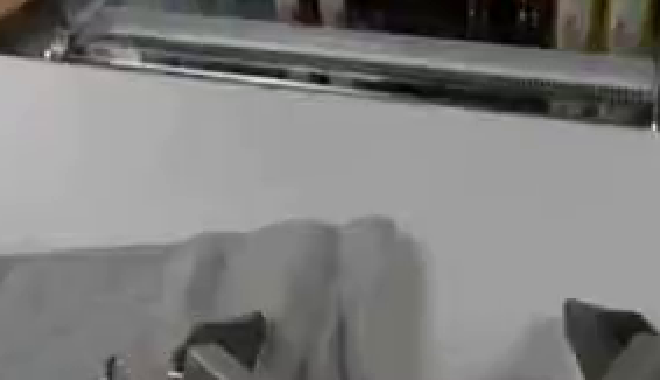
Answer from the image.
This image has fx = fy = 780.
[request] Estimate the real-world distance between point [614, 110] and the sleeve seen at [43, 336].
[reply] Approximately 0.94 metres.
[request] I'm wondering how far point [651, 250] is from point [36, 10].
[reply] Approximately 2.16 metres.
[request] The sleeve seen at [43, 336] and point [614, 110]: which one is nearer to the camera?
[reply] The sleeve seen at [43, 336].
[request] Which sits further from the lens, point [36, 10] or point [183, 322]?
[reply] Point [36, 10].
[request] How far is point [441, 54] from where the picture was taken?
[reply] Approximately 1.08 metres.
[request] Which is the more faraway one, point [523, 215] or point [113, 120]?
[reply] Point [113, 120].
